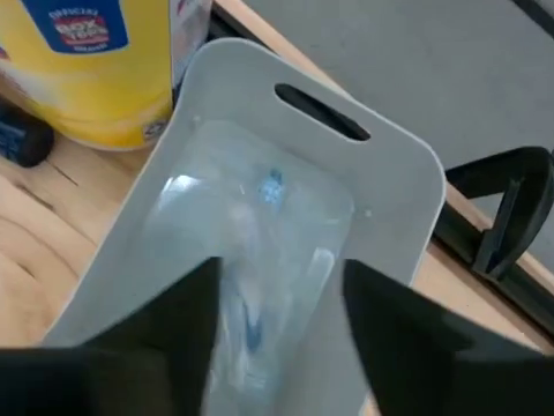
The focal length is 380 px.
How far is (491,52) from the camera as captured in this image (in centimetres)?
141.8

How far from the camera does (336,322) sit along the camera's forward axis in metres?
0.21

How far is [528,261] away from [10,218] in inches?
13.97

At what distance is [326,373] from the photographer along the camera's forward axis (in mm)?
197

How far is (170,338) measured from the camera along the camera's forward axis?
0.198 ft

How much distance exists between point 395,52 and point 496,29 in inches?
17.31

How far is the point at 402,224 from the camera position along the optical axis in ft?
0.68

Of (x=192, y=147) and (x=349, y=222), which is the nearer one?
(x=192, y=147)

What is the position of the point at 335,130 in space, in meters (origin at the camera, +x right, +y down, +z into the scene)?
(0.036, -0.048, 0.237)

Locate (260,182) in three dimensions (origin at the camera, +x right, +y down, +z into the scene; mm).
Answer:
(-12, -17, 249)

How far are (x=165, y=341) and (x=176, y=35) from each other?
0.387 feet

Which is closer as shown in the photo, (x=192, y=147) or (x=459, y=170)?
(x=192, y=147)

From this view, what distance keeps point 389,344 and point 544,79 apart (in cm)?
174.9

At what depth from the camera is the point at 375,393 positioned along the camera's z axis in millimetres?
87

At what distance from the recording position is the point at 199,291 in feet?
0.26

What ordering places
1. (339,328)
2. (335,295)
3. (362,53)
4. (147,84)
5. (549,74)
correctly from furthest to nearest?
1. (549,74)
2. (362,53)
3. (335,295)
4. (339,328)
5. (147,84)

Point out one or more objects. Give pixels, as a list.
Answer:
- clear bin [397, 138]

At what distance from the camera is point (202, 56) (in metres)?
0.17
